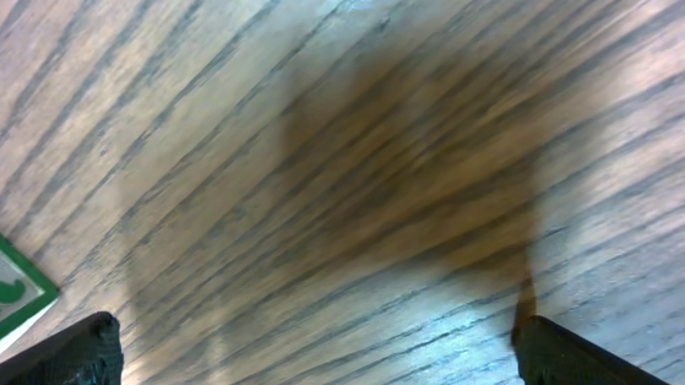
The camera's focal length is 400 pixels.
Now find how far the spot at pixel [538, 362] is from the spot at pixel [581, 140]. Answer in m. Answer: 0.049 m.
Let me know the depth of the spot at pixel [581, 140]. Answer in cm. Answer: 8.4 cm.
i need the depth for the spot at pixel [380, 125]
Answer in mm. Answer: 88 mm.
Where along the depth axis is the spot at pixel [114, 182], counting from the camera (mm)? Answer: 98 mm.
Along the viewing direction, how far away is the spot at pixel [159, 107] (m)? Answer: 0.091 m.
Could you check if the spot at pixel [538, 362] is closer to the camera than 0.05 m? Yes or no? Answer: No.
